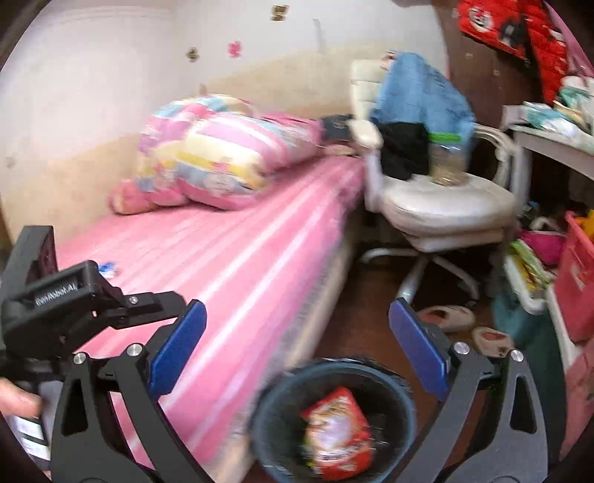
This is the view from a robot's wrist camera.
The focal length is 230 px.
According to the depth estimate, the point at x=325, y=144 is 126.2 centimeters from the camera.
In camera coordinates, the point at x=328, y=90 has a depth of 143.6 centimeters.
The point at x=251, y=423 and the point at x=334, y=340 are 52.7 centimeters apart.
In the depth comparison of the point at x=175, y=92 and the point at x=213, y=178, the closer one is the point at x=213, y=178.
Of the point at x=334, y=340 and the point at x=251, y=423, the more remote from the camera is the point at x=334, y=340.
